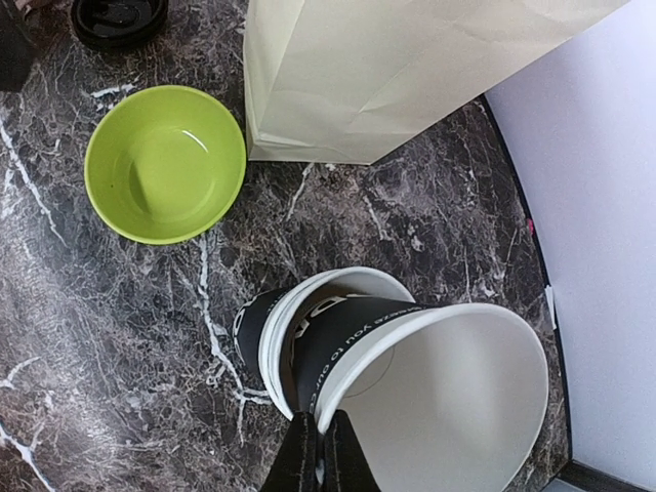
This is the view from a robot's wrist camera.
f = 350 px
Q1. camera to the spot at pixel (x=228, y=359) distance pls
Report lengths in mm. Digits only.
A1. 266

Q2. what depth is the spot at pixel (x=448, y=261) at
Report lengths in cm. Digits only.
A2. 33.6

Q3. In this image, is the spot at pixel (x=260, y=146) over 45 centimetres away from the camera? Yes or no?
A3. no

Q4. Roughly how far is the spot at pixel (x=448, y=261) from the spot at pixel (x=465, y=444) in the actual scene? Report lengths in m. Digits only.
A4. 0.237

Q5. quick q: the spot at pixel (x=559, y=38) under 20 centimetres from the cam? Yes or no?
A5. yes

